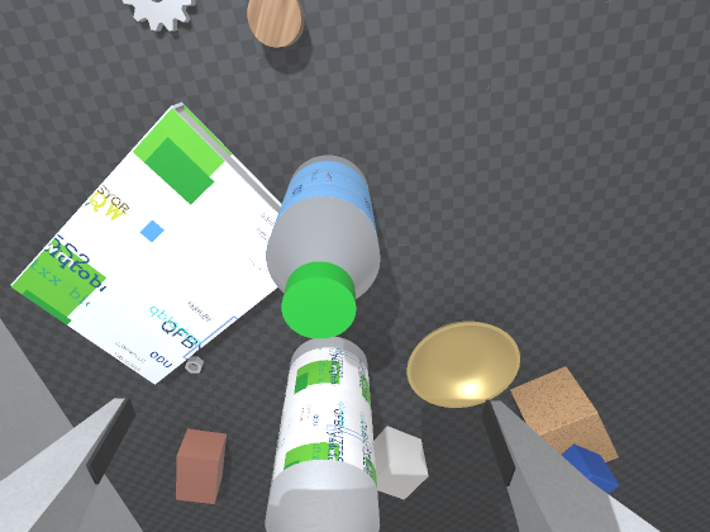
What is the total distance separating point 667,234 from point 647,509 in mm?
359

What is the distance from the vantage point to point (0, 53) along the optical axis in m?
0.24

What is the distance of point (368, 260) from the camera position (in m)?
0.19

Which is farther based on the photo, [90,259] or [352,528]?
[90,259]

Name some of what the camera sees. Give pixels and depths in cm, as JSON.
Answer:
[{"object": "bottle", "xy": [323, 246], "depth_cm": 17.7}, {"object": "cylinder", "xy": [275, 17], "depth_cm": 21.7}, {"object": "nut", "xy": [191, 366], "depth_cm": 35.5}, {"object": "block", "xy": [399, 462], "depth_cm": 36.9}, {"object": "gear", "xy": [148, 4], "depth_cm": 22.6}, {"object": "book", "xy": [160, 250], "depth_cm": 28.3}]

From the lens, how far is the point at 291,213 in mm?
191

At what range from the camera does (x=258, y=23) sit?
0.714 feet

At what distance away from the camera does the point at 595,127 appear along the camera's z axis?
0.27 meters

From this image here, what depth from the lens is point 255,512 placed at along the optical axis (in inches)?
18.22

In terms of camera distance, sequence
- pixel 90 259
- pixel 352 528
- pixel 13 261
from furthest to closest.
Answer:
pixel 13 261
pixel 90 259
pixel 352 528

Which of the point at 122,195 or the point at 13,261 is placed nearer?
the point at 122,195

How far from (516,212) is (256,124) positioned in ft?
0.62

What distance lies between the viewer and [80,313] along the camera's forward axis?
0.31 meters

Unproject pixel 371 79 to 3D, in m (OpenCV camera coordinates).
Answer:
(0.010, -0.114, 0.254)

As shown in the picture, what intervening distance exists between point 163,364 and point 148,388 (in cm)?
5.8

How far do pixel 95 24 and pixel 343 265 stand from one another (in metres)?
0.21

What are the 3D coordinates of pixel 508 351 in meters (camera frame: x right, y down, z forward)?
(0.125, 0.070, 0.339)

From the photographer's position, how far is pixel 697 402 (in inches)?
15.52
